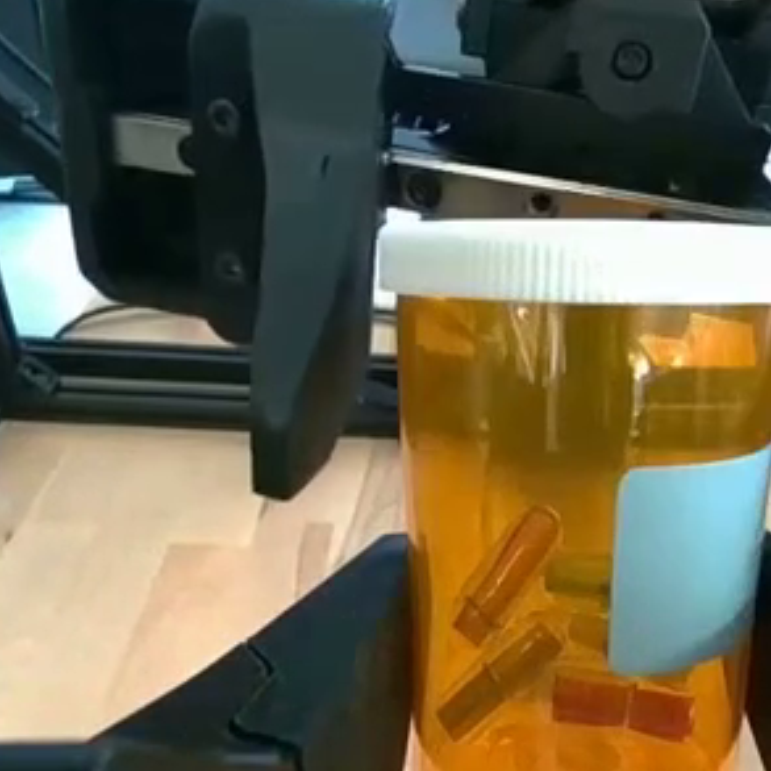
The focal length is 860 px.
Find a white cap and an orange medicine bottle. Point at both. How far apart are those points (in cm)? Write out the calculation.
White cap: at (530, 261), depth ≈ 7.8 cm
Orange medicine bottle: at (590, 327), depth ≈ 7.8 cm
Difference in the image plane ≈ 0.8 cm
Depth difference = 7.8 - 7.8 = 0.0 cm
Distance = sqrt(difference in the image plane^2 + depth difference^2) = sqrt(0.8^2 + 0.0^2) = 0.8 cm
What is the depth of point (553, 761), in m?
0.09
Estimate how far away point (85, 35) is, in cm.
14.0
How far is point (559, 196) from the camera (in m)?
0.14
